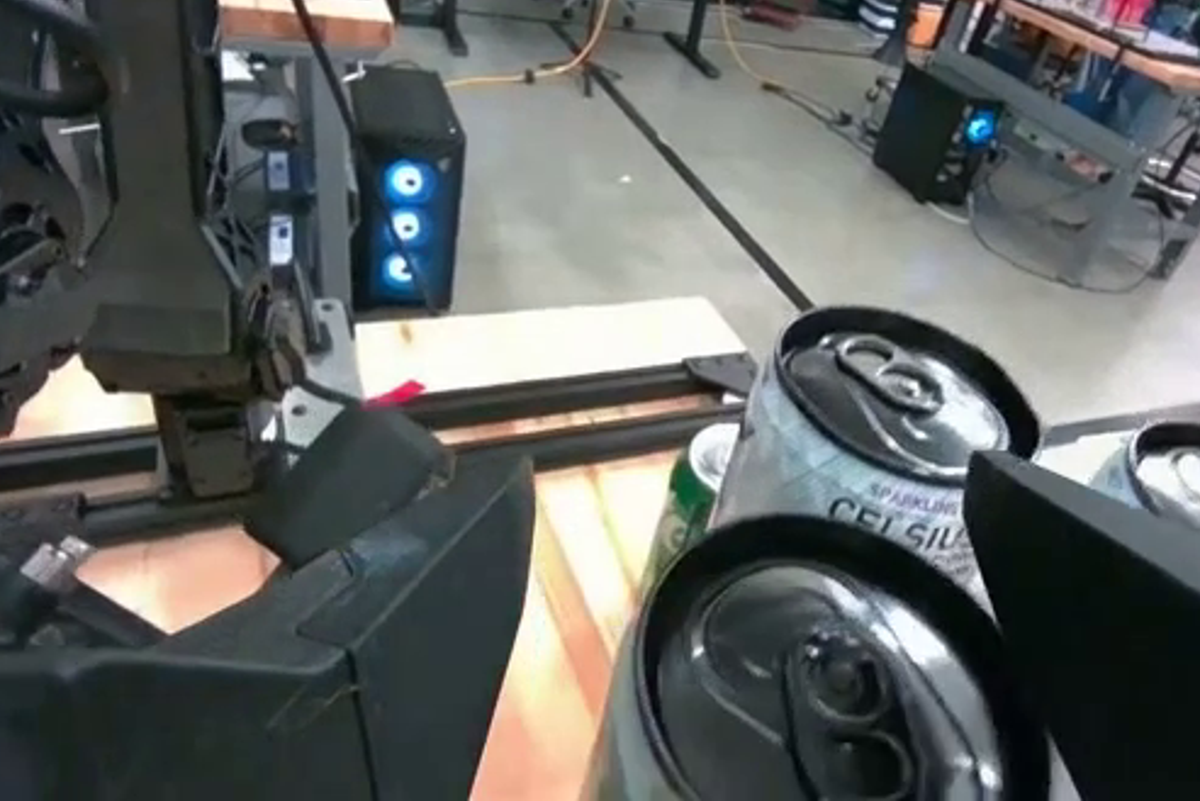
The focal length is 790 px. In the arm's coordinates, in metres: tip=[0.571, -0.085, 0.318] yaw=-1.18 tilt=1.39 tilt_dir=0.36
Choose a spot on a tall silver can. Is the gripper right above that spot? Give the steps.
Tall silver can: pixel (809, 643)
Where the gripper would land: (752, 552)
Offset right in the image ≈ 0.007 m
Offset up in the image ≈ -0.014 m
Image right, in the arm's axes = (cos(yaw), sin(yaw)) = (cos(-1.18), sin(-1.18)) = (0.381, -0.925)
Image up, in the arm's axes = (-sin(yaw), cos(yaw)) = (0.925, 0.381)
Move = offset right × image right + offset up × image up = 0.007 × (0.381, -0.925) + (-0.014) × (0.925, 0.381) = (-0.010, -0.012) m
Goal = tip + move = (0.571, -0.085) + (-0.010, -0.012) = (0.561, -0.097) m
Distance to move = √((-0.010)² + (-0.012)²) = 0.016 m
Lined up (within 0.02 m)? 0.016 < 0.02, so yes
